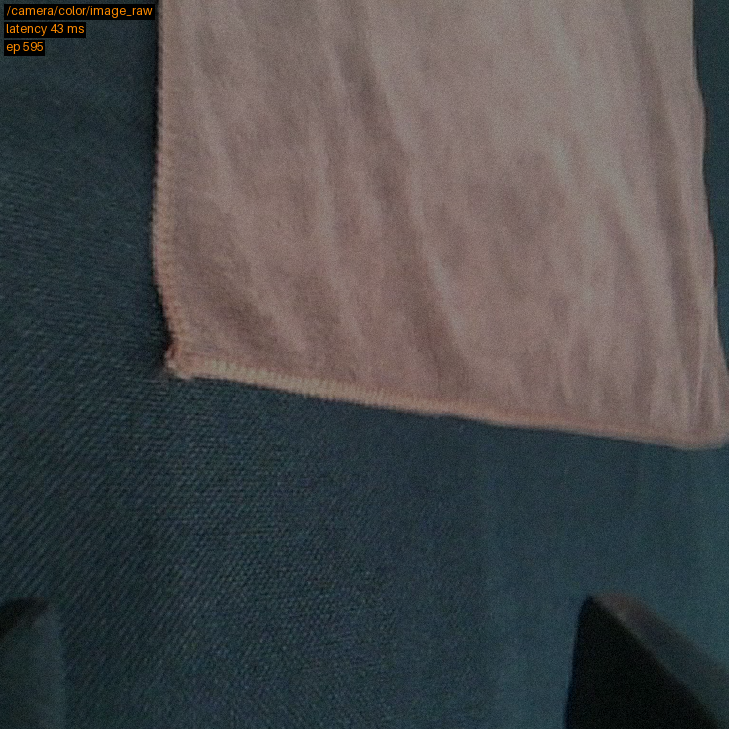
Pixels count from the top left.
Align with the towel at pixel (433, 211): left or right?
Right.

